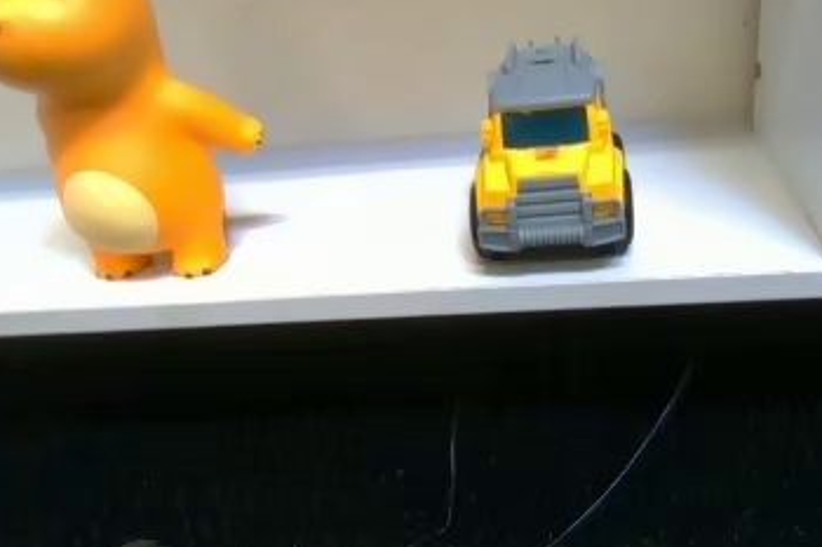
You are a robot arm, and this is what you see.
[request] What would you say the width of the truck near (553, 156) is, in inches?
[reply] That'd be about 2 in.
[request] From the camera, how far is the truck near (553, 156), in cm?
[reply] About 28 cm from the camera.
